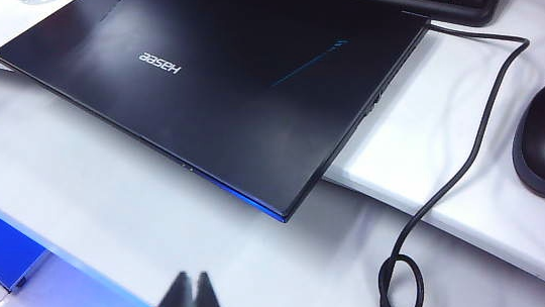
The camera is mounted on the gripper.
Q1. Forward distance along the approach axis, fingertips to the grey mouse, in centimeters? Number only.
A1. 17.9

Q2. From this vantage point, how far off is the laptop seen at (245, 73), in centimeters? Number only.
A2. 38.7

Q3. What's the horizontal offset of the grey mouse from the tool tip in this view, in centimeters? Number only. Count left as positive.
A3. -19.6

Q4. Please say whether the laptop lies to the right of the robot's hand. Return a boolean.
A4. True

